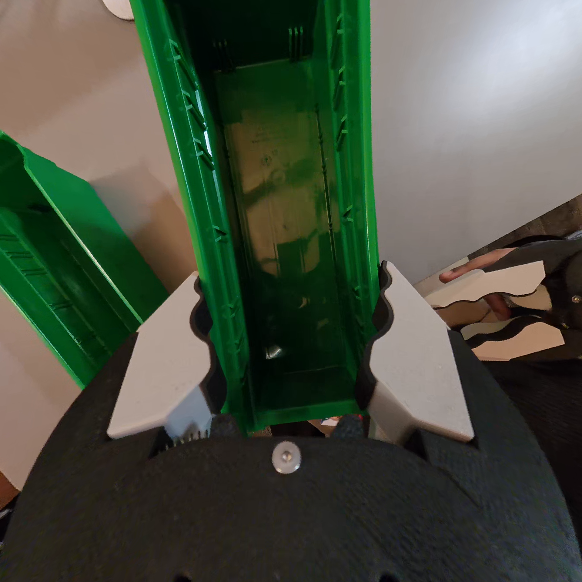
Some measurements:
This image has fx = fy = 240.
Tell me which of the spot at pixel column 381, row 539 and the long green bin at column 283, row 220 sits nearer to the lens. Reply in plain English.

I'd say the spot at pixel column 381, row 539.

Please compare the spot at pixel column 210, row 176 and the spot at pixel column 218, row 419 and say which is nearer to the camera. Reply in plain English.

It looks like the spot at pixel column 218, row 419 is nearer.

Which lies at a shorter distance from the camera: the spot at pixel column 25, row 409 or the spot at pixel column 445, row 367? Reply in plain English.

The spot at pixel column 445, row 367 is nearer the lens.

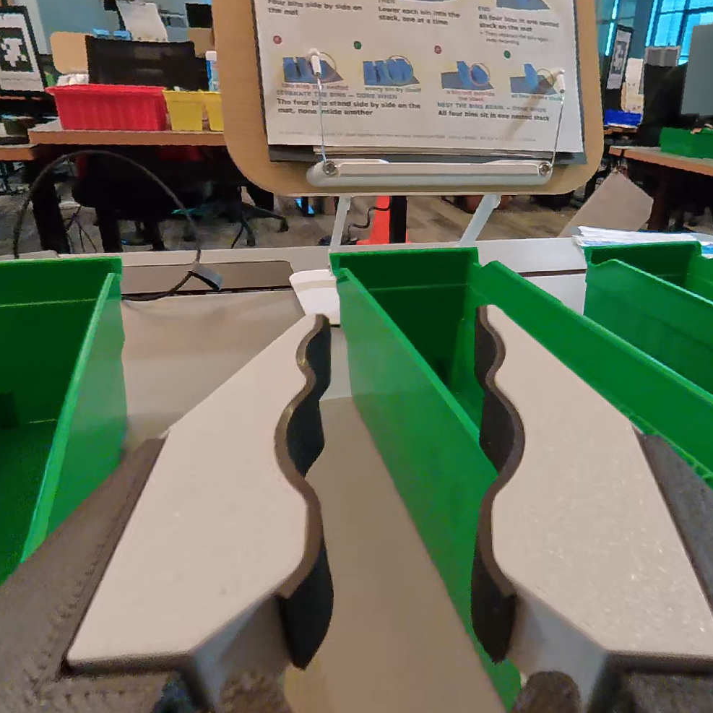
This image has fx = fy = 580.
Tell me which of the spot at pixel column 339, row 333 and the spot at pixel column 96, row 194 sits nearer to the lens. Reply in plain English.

I'd say the spot at pixel column 339, row 333.

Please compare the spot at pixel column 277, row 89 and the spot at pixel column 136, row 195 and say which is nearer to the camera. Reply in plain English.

It looks like the spot at pixel column 277, row 89 is nearer.

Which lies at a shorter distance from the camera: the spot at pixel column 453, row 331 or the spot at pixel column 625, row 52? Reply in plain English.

The spot at pixel column 453, row 331 is nearer the lens.

